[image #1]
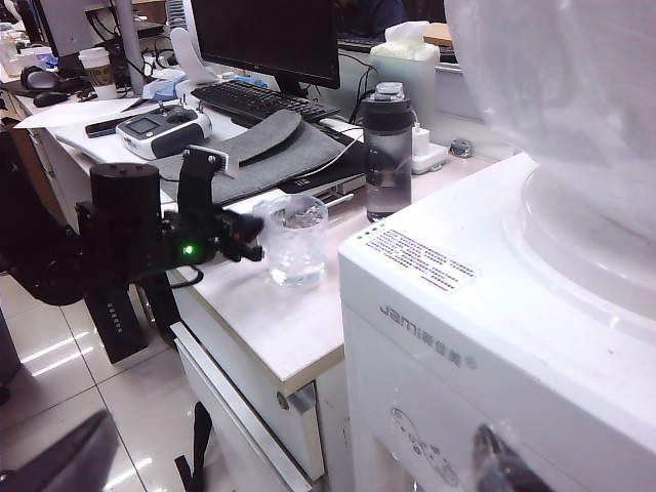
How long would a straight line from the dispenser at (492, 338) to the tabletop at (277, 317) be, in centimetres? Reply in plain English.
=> Somewhere around 36.9 centimetres.
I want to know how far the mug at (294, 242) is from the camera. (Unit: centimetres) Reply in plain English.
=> Roughly 58.7 centimetres.
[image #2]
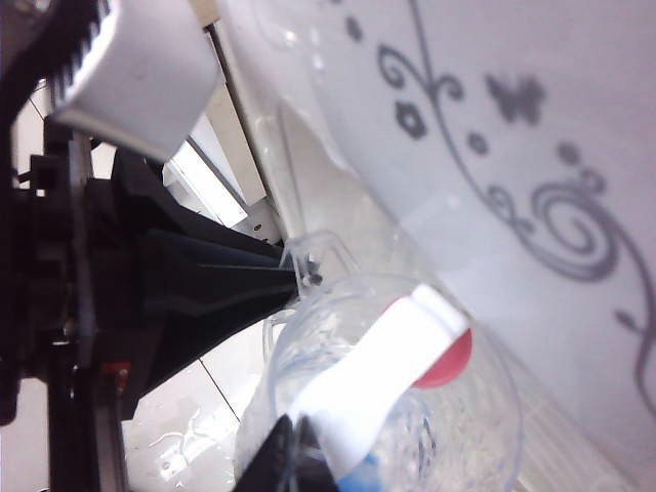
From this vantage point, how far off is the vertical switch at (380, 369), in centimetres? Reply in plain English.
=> I'd say 10.1 centimetres.
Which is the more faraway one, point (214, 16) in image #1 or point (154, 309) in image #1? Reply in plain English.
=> Looks like point (154, 309) in image #1.
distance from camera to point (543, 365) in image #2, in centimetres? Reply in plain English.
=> Maybe 7.6 centimetres.
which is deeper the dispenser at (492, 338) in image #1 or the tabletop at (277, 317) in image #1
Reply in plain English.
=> The tabletop is the farther one.
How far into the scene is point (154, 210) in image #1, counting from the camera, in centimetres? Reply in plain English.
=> I'd say 45.8 centimetres.
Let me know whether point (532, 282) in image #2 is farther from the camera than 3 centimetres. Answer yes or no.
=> yes
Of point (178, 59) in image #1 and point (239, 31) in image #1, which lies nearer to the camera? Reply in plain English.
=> Going with point (239, 31) in image #1.
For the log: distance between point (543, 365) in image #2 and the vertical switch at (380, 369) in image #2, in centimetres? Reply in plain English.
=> I get 3.5 centimetres.
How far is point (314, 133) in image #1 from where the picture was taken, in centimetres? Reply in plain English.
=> It's 81.9 centimetres away.
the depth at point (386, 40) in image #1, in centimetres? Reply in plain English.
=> Depth: 100.1 centimetres.
